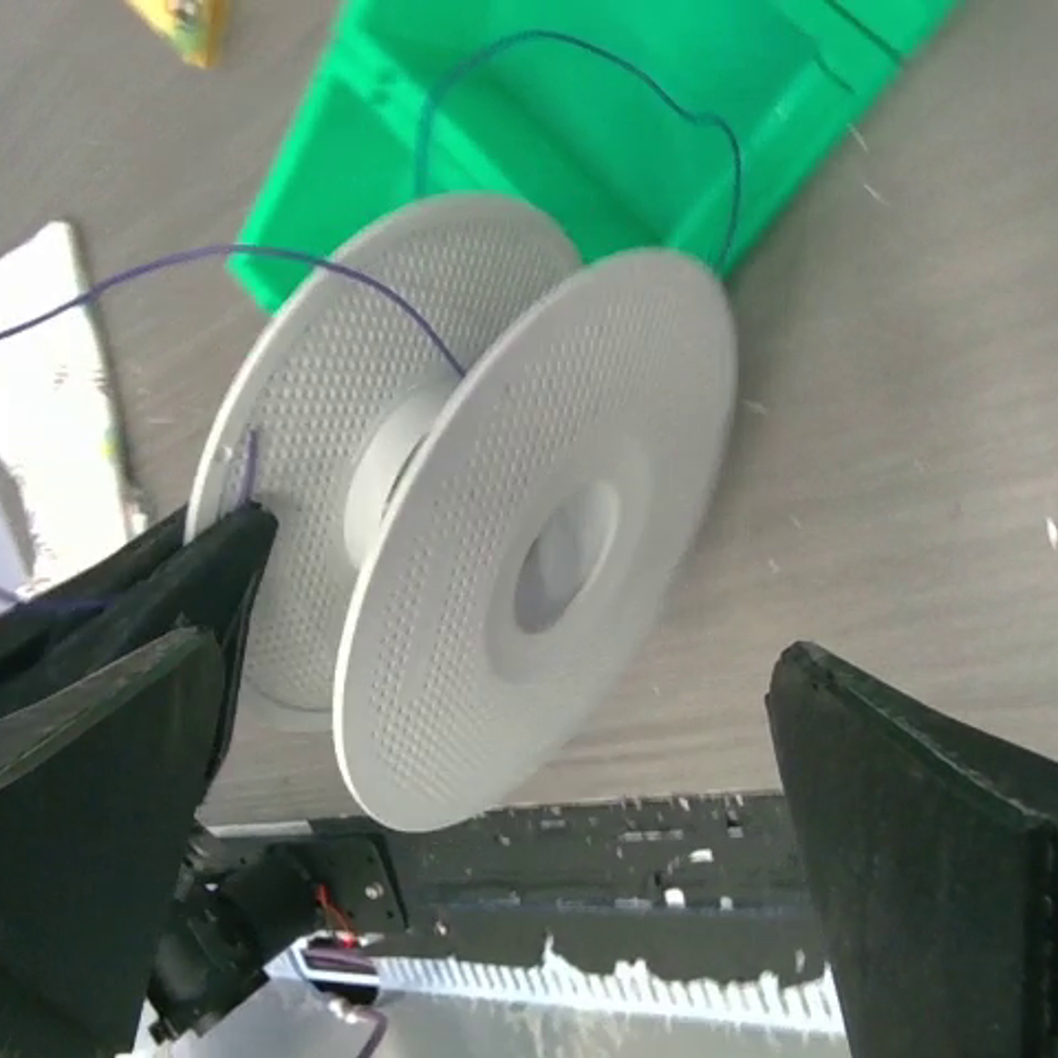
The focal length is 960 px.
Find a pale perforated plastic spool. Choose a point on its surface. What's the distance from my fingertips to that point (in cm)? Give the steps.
Where the fingertips would meet: pixel (488, 656), depth ≈ 14.9 cm
Pale perforated plastic spool: pixel (587, 413), depth ≈ 26.8 cm
Ahead = object depth - fingertip depth = 26.8 - 14.9 = 11.9 cm
Right of the fingertips ≈ 2.5 cm
Down from the fingertips ≈ -5.4 cm
Straight-line distance = sqrt(ahead^2 + right^2 + down^2) = sqrt(11.9^2 + 2.5^2 + (-5.4)^2) = 13.3 cm
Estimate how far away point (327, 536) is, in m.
0.294
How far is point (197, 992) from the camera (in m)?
0.563
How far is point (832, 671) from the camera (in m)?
0.123
